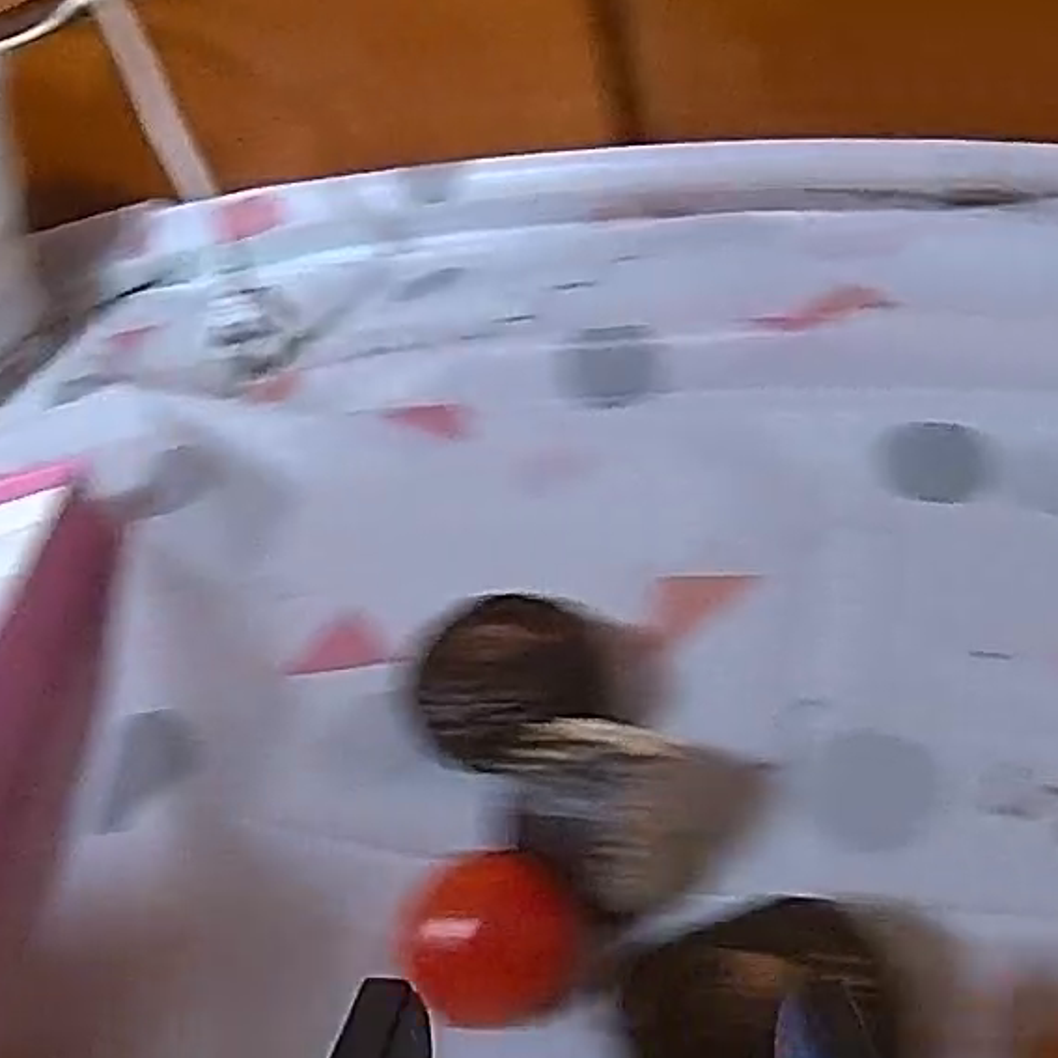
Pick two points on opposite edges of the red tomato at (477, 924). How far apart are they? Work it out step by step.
True size ~ 3.0 cm
Opposite edges: (429, 876), (558, 1005)
Apparent size = sqrt((558 - 429)**2 + (1005 - 876)**2) = 182 px
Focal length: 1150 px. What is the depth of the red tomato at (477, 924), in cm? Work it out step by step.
Distance from the camera = focal length * true size / apparent size = 1150 * 3.0 / 182 = 19.0 cm
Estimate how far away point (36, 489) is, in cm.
31.3
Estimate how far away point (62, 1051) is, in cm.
19.5
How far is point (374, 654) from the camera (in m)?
0.27
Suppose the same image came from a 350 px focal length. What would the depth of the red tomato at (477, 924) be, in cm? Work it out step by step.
Distance from the camera = focal length * true size / apparent size = 350 * 3.0 / 182 = 5.8 cm
